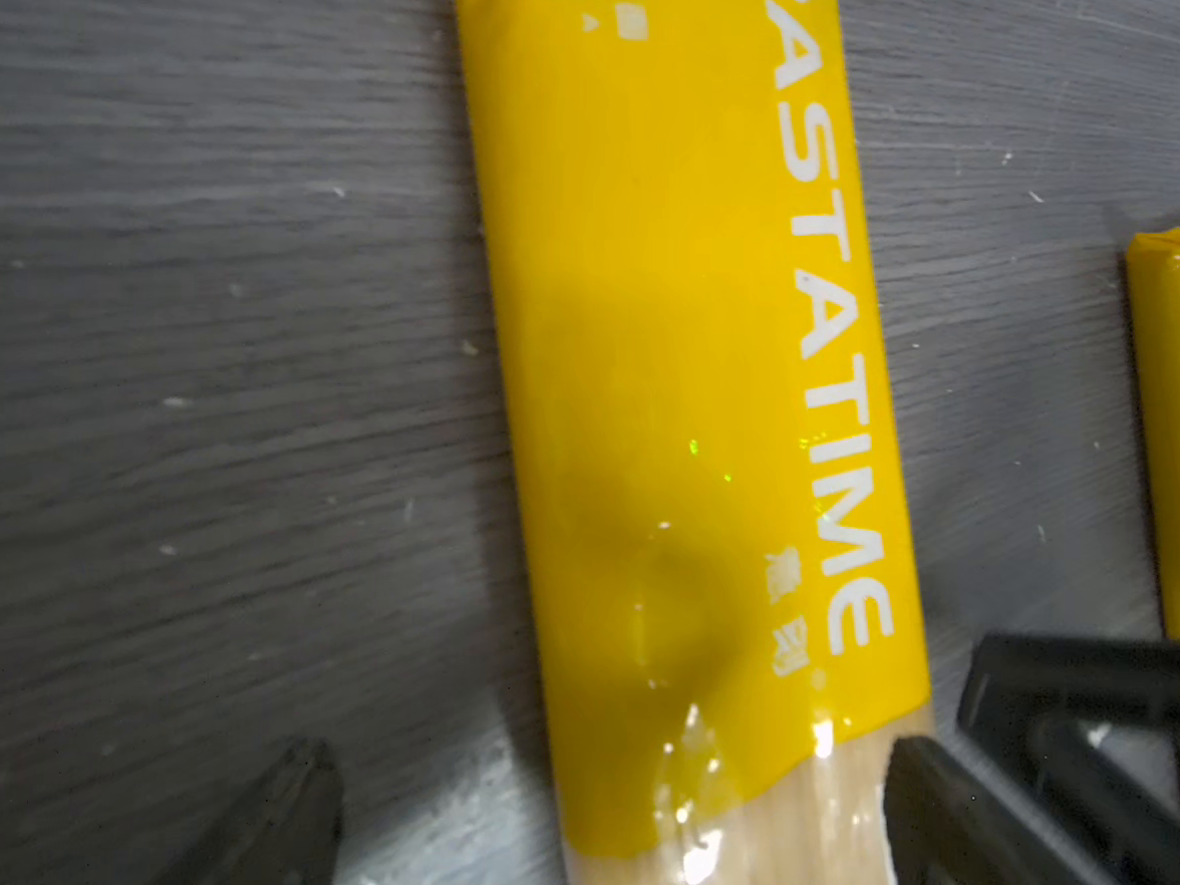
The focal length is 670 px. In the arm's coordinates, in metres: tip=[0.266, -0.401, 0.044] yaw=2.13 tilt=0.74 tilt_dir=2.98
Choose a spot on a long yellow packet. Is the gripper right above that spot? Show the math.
Long yellow packet: at (653, 48)
Spot straight below the gripper: (507, 707)
Gap right in the image: about 0.014 m
Gap up in the image: about 0.107 m
Image right, in the arm's axes = (cos(yaw), sin(yaw)) = (cos(2.13), sin(2.13)) = (-0.531, 0.848)
Image up, in the arm's axes = (-sin(yaw), cos(yaw)) = (-0.848, -0.531)
Move = gap right * image right + gap up * image up = 0.014 * (-0.531, 0.848) + 0.107 * (-0.848, -0.531) = (-0.098, -0.045) m
Target = tip + move = (0.266, -0.401) + (-0.098, -0.045) = (0.168, -0.446) m
Distance to move = sqrt((-0.098)^2 + (-0.045)^2) = 0.108 m
Lined up (within 0.02 m)? 0.108 >= 0.02, so no
